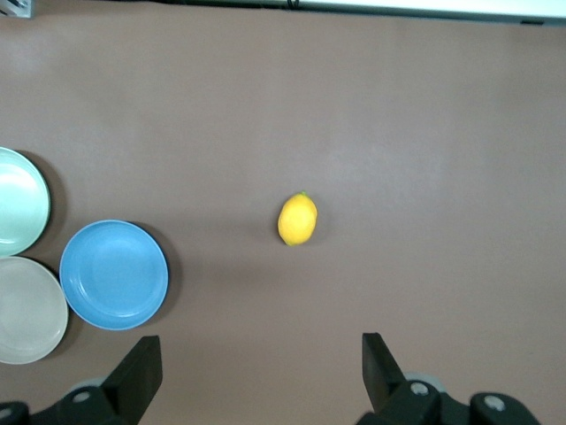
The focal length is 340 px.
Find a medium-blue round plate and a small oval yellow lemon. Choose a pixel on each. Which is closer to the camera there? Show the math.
Medium-blue round plate: pixel (114, 274), depth ≈ 62.6 cm
Small oval yellow lemon: pixel (296, 220), depth ≈ 54.5 cm
Depths: 54.5 < 62.6
Closer: small oval yellow lemon
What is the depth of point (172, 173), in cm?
61.6
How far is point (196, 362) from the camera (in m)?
0.637
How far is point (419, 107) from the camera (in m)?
0.584
